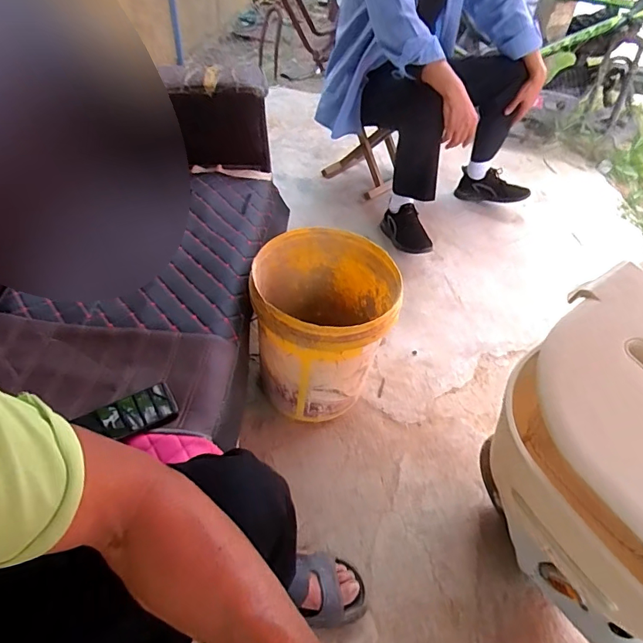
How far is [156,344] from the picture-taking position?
768mm

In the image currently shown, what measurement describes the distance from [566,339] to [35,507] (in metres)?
0.395

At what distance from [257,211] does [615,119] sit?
197.8cm

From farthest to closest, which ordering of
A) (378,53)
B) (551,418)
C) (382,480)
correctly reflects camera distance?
(378,53) → (382,480) → (551,418)

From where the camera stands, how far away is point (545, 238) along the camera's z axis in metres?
1.672

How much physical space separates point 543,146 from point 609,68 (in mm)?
406

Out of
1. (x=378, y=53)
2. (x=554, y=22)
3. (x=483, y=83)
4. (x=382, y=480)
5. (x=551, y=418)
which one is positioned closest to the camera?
(x=551, y=418)

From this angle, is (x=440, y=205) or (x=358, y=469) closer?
(x=358, y=469)

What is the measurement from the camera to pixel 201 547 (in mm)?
336

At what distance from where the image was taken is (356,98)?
1.425 meters

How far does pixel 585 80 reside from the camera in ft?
6.684

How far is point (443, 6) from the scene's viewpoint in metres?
1.359

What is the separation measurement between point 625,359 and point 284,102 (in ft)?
7.502

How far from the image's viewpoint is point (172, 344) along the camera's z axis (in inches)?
29.96

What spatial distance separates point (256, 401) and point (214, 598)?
0.795 meters

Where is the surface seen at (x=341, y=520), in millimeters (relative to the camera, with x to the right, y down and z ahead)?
(41, 411, 901)

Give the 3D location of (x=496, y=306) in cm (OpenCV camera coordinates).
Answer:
(53.3, -4.6, 132.0)

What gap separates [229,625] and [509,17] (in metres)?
1.670

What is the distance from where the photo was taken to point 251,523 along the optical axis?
1.415 ft

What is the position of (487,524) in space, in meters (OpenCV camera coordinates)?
(0.344, 0.421, 0.904)

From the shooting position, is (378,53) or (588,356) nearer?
(588,356)

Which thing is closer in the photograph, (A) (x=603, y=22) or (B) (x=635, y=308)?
(B) (x=635, y=308)

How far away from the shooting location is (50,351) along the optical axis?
0.772 metres
